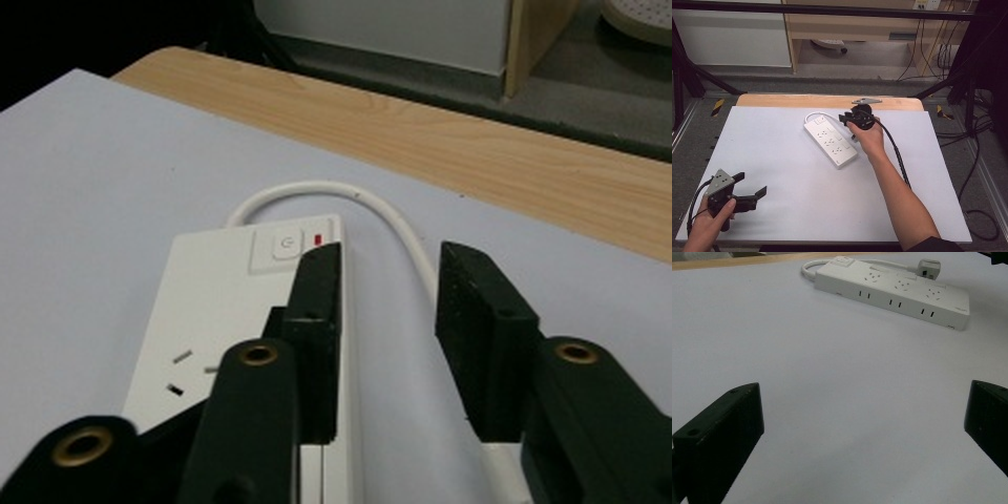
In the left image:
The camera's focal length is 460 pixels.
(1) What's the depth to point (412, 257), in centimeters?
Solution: Around 21.4 cm
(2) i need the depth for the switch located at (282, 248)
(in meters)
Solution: Around 0.206 m
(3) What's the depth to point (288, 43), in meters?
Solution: Around 1.660 m
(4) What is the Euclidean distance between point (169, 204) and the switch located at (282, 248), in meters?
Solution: Around 0.117 m
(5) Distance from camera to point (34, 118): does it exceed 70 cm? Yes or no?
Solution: No
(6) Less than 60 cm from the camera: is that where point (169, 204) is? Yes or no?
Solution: Yes
